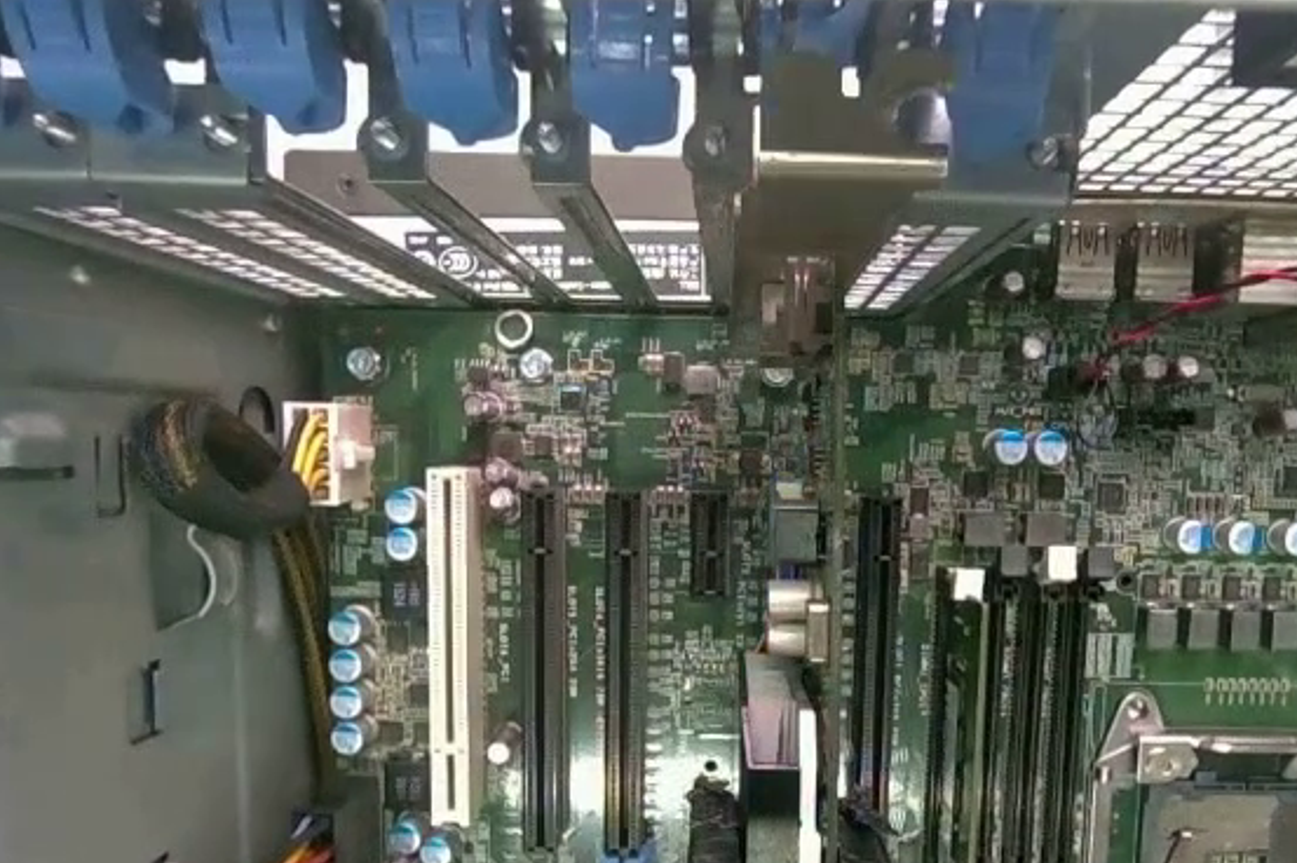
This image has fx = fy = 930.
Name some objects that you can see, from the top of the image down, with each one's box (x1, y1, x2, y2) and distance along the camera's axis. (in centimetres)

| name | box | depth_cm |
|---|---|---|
| blue plastic latch | [941, 0, 1060, 176] | 9.9 |
| black cable bundle | [131, 399, 331, 779] | 16.4 |
| blue capacitor | [985, 427, 1030, 467] | 21.5 |
| blue capacitor | [1032, 429, 1069, 469] | 21.7 |
| white pci slot | [425, 467, 485, 828] | 21.3 |
| black memory slot | [521, 490, 570, 849] | 22.6 |
| black memory slot | [605, 492, 647, 849] | 21.5 |
| black memory slot | [690, 492, 729, 598] | 21.7 |
| black memory slot | [849, 497, 901, 818] | 22.2 |
| blue capacitor | [385, 525, 420, 563] | 21.9 |
| blue capacitor | [326, 605, 378, 647] | 22.1 |
| blue capacitor | [328, 647, 375, 685] | 22.1 |
| blue capacitor | [328, 680, 375, 720] | 22.3 |
| blue capacitor | [331, 718, 375, 757] | 22.4 |

